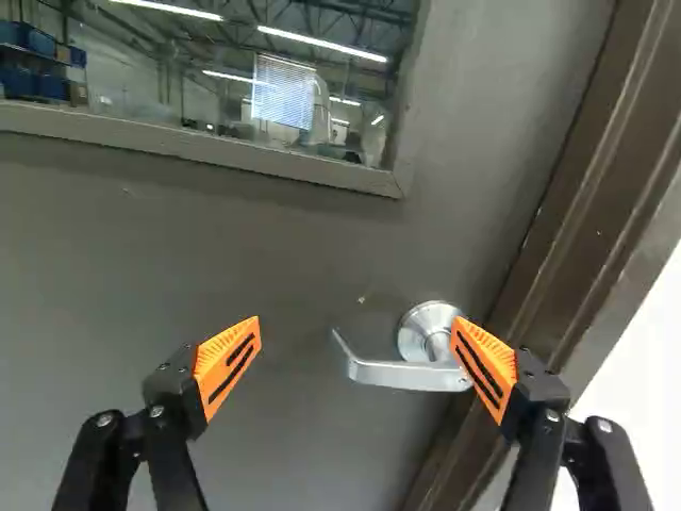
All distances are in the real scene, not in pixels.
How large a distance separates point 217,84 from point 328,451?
0.44 m

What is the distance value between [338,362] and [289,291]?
106mm

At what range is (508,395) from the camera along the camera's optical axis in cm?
11.7

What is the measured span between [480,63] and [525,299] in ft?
0.69

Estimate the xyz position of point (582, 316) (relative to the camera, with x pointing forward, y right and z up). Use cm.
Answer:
(19.9, 18.8, -4.0)

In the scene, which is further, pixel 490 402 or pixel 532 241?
pixel 532 241

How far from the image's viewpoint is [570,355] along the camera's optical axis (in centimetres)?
20.7

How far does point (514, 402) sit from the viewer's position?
0.11m

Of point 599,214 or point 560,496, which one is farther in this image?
point 560,496

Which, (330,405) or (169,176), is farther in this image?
(330,405)

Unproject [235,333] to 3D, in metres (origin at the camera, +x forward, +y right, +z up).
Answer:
(0.155, -0.070, -0.041)

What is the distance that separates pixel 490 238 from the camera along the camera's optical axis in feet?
0.83

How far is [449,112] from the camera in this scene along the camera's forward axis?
218mm

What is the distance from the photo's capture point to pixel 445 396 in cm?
32.6

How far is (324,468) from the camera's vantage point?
14.17 inches

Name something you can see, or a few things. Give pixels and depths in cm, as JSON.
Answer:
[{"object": "silver metal lever handle", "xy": [400, 375], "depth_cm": 23.1}]

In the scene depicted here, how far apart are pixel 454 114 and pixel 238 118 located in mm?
187

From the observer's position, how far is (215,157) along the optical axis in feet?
0.66
